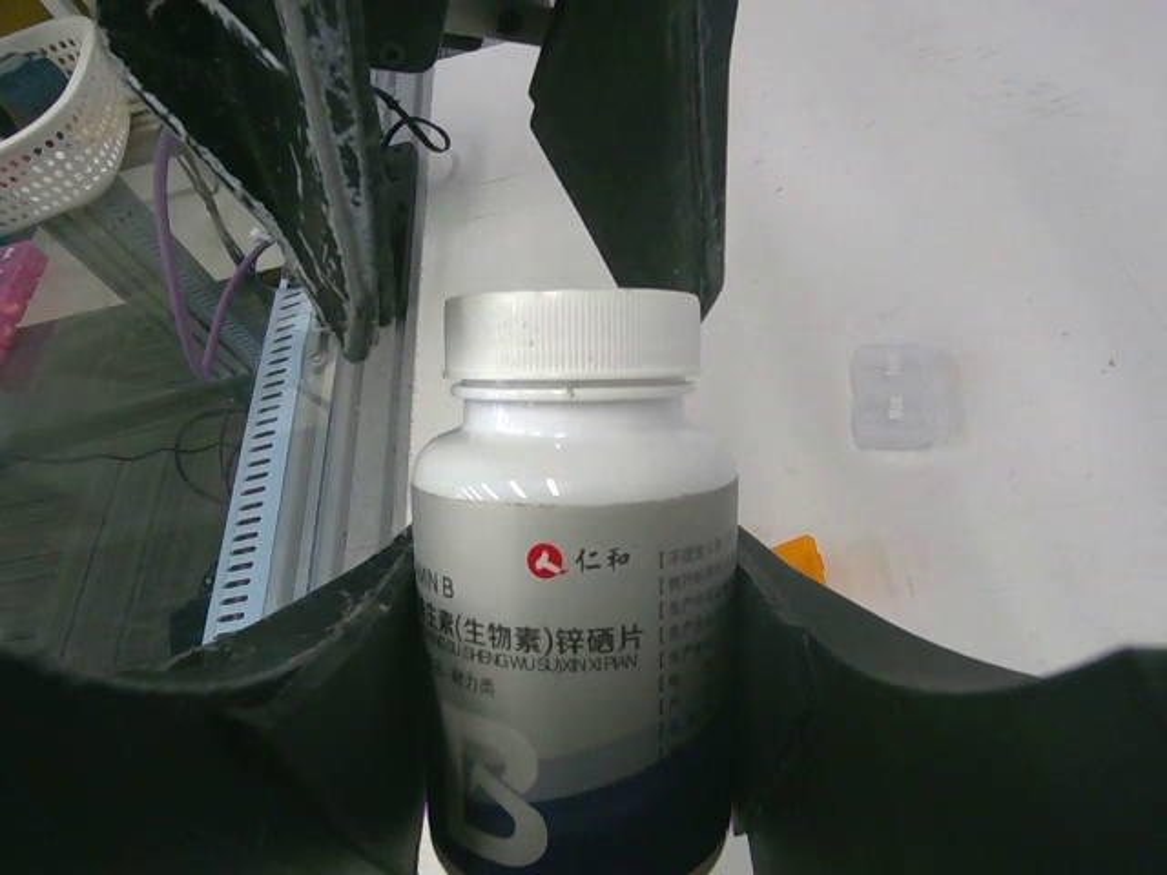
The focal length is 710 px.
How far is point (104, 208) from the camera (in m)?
0.698
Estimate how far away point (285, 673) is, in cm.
6.6
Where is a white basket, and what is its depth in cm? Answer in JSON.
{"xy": [59, 163], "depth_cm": 65.0}
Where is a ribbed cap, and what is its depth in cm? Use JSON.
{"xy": [613, 332], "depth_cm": 9.1}
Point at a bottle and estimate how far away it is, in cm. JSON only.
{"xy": [577, 509], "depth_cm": 8.8}
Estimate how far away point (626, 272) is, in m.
0.131
